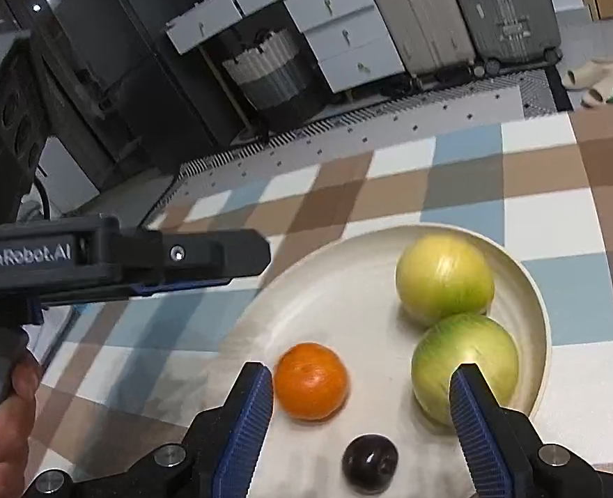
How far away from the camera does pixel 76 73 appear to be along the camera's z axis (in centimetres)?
216.4

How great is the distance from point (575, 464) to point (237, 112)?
7.279 ft

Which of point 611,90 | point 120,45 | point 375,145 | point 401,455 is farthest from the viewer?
point 120,45

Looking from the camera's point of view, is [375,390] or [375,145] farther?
[375,145]

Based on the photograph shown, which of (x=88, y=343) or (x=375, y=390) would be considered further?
(x=88, y=343)

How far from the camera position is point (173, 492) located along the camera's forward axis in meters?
0.066

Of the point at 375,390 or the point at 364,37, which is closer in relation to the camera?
the point at 375,390

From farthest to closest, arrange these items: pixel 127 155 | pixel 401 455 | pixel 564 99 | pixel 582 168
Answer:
pixel 127 155 → pixel 564 99 → pixel 582 168 → pixel 401 455

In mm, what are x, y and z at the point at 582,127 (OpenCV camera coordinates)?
(228, -107, 295)

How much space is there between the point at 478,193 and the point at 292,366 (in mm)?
191

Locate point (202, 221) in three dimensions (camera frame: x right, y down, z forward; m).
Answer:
(-0.127, -0.034, 0.510)

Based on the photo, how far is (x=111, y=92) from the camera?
2091 mm

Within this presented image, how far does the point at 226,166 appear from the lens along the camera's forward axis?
2004 mm

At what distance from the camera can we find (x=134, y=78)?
1.977m

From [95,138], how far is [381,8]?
80.24 inches

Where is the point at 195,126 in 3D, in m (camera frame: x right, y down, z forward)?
(-0.582, -0.629, 2.094)

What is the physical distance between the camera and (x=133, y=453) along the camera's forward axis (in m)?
0.275

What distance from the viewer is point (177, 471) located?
7.0 cm

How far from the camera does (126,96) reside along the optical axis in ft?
6.824

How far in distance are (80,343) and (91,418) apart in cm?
14.3

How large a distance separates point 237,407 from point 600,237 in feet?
0.758

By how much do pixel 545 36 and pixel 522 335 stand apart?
60.87 inches

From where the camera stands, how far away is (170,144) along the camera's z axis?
2.241m
